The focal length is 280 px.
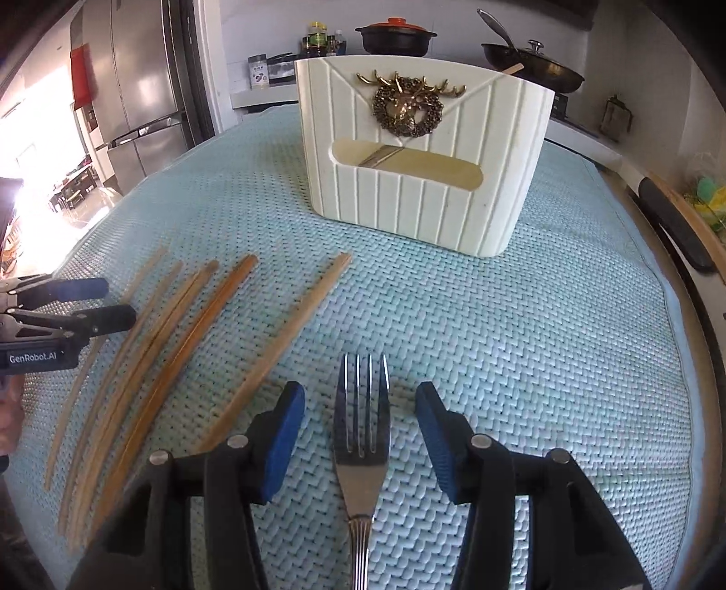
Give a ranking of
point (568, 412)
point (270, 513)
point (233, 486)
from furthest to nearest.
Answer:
point (568, 412) → point (270, 513) → point (233, 486)

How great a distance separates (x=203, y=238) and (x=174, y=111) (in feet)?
2.747

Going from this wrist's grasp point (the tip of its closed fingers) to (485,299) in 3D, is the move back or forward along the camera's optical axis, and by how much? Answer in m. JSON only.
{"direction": "forward", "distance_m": 0.029}

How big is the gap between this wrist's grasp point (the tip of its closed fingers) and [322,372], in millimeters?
20

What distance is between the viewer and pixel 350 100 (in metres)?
0.124

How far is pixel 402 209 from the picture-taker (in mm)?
173

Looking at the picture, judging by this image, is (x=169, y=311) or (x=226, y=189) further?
(x=226, y=189)

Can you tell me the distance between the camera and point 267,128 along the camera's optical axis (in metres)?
0.407

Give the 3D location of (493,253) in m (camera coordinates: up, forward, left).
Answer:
(0.042, 0.174, -0.094)

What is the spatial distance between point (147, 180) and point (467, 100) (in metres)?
0.482

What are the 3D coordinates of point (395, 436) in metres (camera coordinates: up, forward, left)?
(-0.054, 0.113, -0.016)

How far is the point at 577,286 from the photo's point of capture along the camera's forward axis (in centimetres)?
16.7

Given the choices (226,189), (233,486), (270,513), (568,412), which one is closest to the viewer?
(233,486)

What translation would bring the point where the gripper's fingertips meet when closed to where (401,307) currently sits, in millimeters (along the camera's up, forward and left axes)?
(40, 25, -23)

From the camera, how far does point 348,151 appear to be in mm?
156

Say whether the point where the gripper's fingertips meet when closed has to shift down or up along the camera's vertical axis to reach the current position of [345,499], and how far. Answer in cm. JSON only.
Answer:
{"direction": "down", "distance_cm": 4.0}

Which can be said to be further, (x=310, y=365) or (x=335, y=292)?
(x=335, y=292)

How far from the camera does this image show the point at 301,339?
0.470ft

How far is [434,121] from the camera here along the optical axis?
11.7cm

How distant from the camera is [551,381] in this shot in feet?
0.406

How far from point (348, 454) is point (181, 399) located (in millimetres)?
91

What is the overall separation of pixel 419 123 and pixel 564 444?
184 mm

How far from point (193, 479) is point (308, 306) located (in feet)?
0.361

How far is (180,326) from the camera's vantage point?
149 mm

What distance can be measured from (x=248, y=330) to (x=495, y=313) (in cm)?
14.3

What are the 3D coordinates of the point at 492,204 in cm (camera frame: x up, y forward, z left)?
(6.5, 14.3, -7.9)

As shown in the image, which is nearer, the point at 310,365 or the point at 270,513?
the point at 270,513
